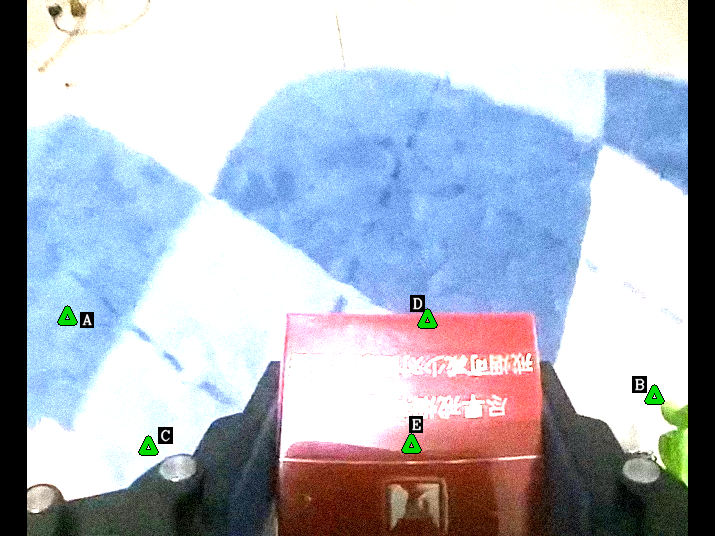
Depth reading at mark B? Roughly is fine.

12 centimetres

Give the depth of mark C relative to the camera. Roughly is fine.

13 centimetres

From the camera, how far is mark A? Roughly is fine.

14 centimetres

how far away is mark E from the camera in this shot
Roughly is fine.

9 centimetres

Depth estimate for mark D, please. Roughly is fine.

11 centimetres

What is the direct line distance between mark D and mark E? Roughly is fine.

3 centimetres

